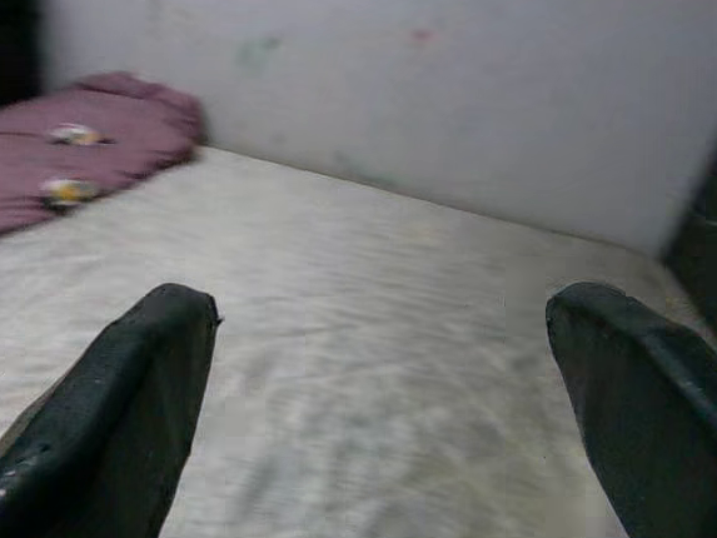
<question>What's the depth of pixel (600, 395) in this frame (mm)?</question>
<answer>87 mm.</answer>
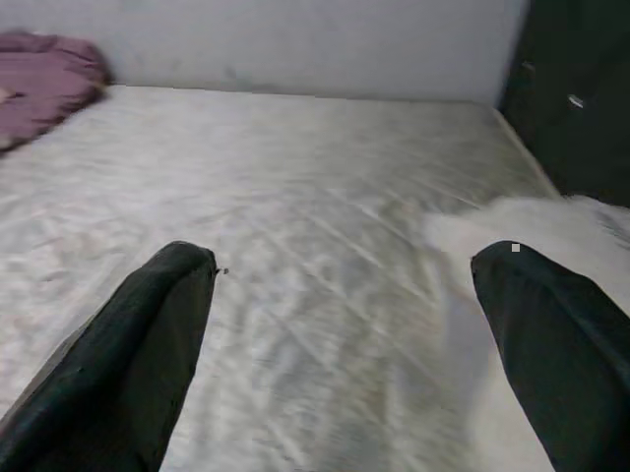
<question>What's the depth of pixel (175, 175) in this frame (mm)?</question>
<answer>849 mm.</answer>
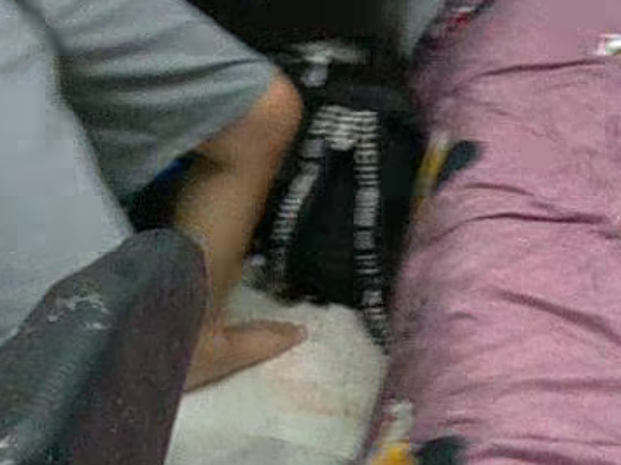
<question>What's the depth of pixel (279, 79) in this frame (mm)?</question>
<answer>874 mm.</answer>
